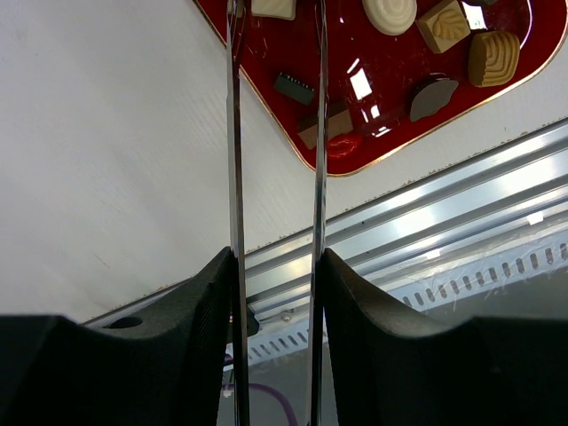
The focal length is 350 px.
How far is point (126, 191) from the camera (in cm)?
28.0
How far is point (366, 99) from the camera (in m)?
0.23
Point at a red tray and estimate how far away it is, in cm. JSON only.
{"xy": [397, 64], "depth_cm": 21.6}
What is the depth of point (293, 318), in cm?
34.1
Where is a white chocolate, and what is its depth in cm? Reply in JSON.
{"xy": [391, 17], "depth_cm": 19.4}
